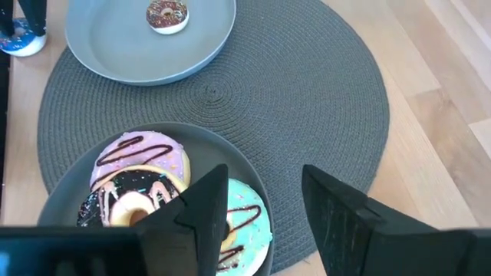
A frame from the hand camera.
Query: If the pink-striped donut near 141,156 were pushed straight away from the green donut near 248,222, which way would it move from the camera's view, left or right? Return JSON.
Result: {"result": "left"}
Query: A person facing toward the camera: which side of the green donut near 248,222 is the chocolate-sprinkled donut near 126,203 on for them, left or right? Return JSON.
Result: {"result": "right"}
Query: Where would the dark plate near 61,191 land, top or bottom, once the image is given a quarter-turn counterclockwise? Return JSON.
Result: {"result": "bottom"}
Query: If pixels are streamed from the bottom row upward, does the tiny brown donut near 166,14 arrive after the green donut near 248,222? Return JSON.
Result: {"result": "yes"}
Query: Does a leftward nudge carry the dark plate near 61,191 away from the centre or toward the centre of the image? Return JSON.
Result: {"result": "away from the centre"}
